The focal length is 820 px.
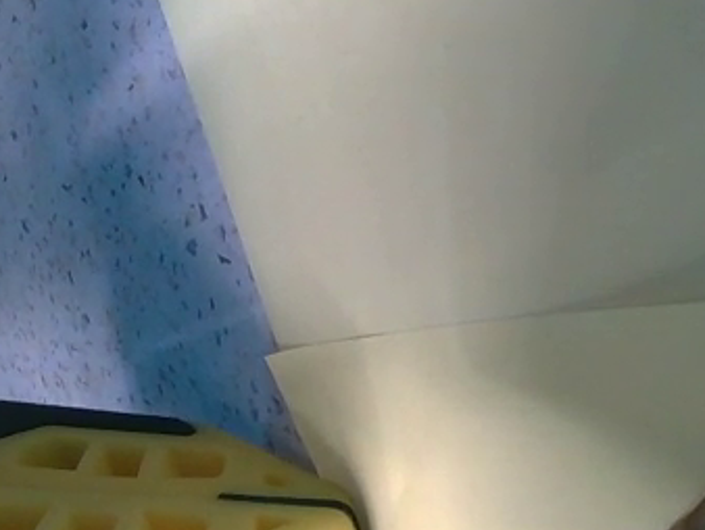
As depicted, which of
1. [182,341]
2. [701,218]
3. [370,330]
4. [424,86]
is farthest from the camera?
[182,341]

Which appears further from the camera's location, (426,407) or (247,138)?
(247,138)

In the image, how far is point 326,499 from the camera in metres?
0.137

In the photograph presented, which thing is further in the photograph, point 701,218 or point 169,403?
point 169,403

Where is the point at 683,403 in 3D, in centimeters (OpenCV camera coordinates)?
(3.6, 1.5, 8.5)

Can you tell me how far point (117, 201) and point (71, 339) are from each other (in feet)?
0.207

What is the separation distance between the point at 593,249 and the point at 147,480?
0.281 ft

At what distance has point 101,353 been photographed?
0.723 ft

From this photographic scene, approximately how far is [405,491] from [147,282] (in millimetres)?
85

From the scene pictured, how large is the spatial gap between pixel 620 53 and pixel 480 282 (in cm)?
3.6

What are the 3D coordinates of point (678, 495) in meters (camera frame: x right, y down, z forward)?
(0.037, 0.026, 0.088)

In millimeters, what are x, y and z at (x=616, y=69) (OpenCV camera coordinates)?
(27, -20, 82)

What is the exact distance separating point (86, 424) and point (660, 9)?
0.122 meters

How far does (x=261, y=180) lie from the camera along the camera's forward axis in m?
0.140

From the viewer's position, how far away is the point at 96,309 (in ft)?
0.703

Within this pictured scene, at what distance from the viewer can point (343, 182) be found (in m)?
0.123

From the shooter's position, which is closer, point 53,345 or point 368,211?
point 368,211

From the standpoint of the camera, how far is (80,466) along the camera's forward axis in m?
0.141

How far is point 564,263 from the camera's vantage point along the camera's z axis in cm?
9.4

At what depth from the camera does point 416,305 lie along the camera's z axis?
0.117 m

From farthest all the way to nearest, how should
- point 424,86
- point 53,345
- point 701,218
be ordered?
1. point 53,345
2. point 424,86
3. point 701,218

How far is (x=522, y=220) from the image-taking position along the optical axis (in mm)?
97

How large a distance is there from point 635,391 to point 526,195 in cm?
2.6
